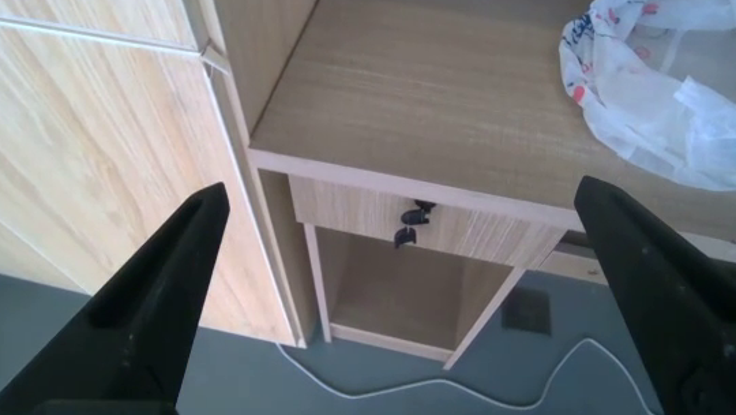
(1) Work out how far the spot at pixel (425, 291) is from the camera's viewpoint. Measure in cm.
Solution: The camera is 96.3 centimeters from the spot at pixel (425, 291).
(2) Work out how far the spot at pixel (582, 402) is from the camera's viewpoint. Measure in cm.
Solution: 99.0 centimeters, roughly.
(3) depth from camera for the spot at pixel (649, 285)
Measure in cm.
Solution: Around 9.7 centimeters.
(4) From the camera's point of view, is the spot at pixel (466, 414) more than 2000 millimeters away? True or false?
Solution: False
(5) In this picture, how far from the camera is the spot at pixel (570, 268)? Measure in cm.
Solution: Looks like 51.1 centimeters.
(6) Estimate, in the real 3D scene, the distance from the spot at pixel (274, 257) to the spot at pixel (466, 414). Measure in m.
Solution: ~0.615 meters
